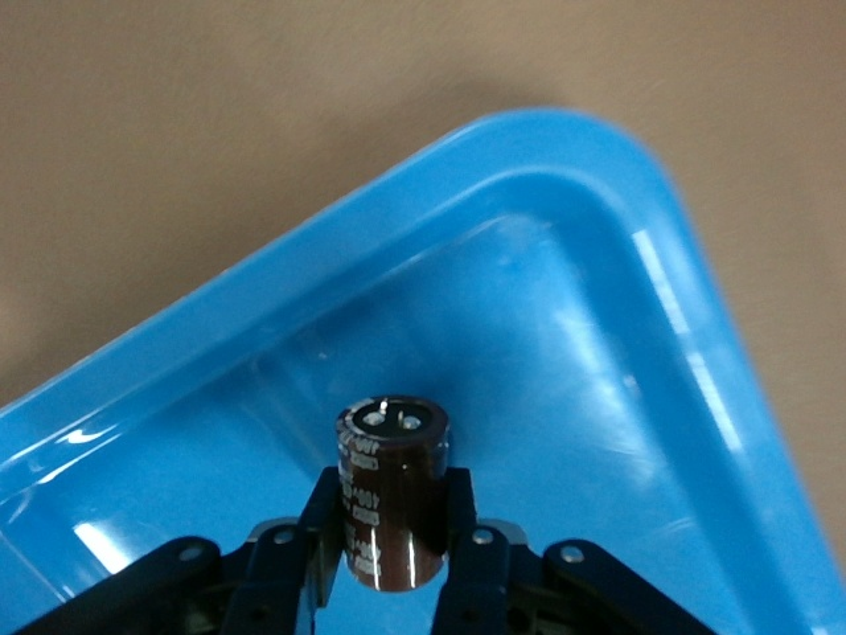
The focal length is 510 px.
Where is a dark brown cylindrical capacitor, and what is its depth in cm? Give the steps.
Position in the image: (391, 437)
Opposite edges: (391, 396), (391, 590)
Size in pixels = 590 − 396 = 194 px
Real size ≈ 5.0 cm
Depth = focal length × real size / size in pixels = 510 × 5.0 / 194 = 13.1 cm
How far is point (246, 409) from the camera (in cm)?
16.1
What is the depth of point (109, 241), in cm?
15.1
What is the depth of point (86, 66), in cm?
13.8
